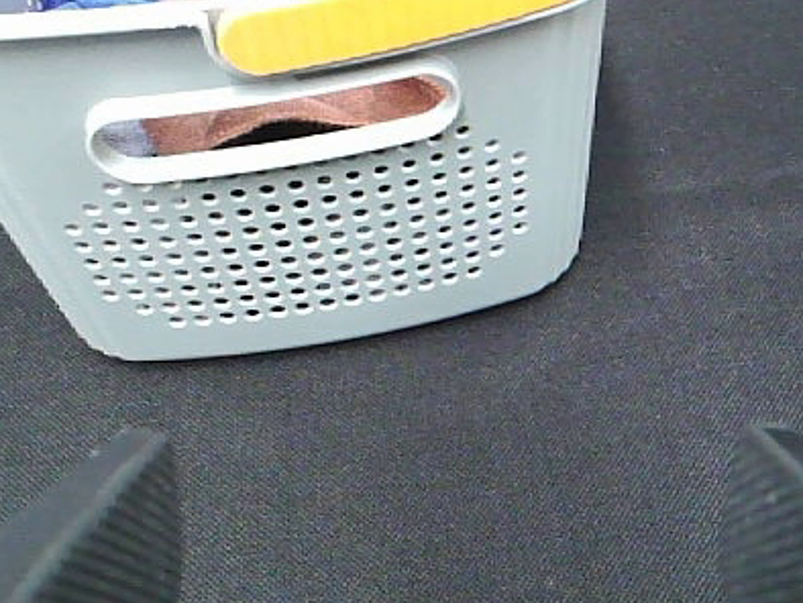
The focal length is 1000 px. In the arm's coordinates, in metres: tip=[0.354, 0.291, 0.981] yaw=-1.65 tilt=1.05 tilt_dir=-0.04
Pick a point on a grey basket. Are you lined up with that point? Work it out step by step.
Grey basket: pixel (335, 231)
Going straight down, the gripper lands: below the picture
Offset right in the picture ≈ -0.052 m
Offset up in the picture ≈ 0.189 m
Picture right, in the arm's axes = (cos(yaw), sin(yaw)) = (cos(-1.65), sin(-1.65)) = (-0.079, -0.997)
Picture up, in the arm's axes = (-sin(yaw), cos(yaw)) = (0.997, -0.079)
Move = offset right × picture right + offset up × picture up = -0.052 × (-0.079, -0.997) + 0.189 × (0.997, -0.079) = (0.193, 0.037) m
Goal = tip + move = (0.354, 0.291) + (0.193, 0.037) = (0.547, 0.328) m
Distance to move = √(0.193² + 0.037²) = 0.197 m
Lined up (within 0.02 m)? 0.197 ≥ 0.02, so no
